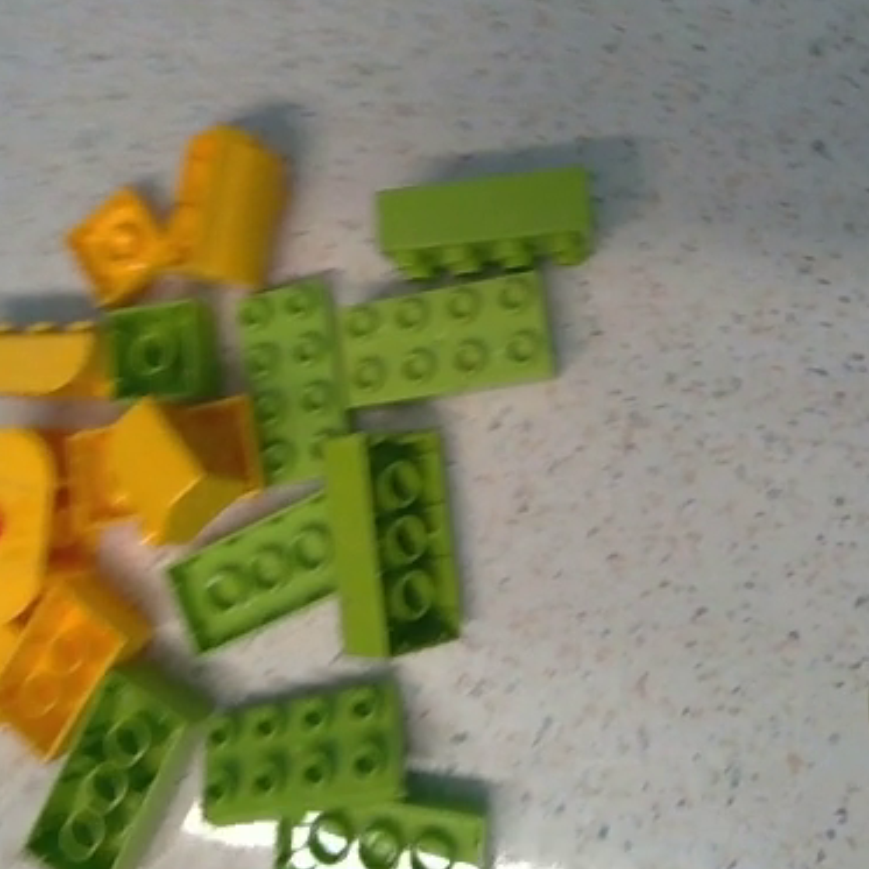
> What horizontal direction, left or right, takes the orange lego @ (119, 245) to the green lego @ (474, 334) in this picture?
Right.
> For grasp planning: is the width of the orange lego @ (119, 245) less than 6.8 centimeters? Write 1 for yes and 0 for no.
1
> Horizontal direction for moving the orange lego @ (119, 245) to the green brick @ (509, 222)? (left/right)
Right.
> Would the green lego @ (474, 334) be narrow enough for fingers opened to 7.9 centimeters? Write 1 for yes and 0 for no.
1
